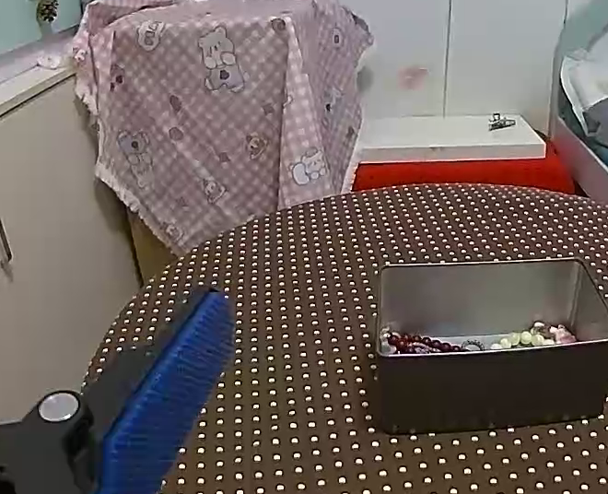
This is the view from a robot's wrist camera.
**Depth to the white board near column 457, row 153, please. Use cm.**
~155.9 cm

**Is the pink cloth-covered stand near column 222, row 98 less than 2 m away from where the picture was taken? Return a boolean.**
true

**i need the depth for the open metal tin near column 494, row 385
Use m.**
~0.304 m

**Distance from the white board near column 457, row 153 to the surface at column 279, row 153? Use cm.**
~65.6 cm

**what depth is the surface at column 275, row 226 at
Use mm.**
~577 mm

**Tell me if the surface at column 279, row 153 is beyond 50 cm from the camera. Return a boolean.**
true

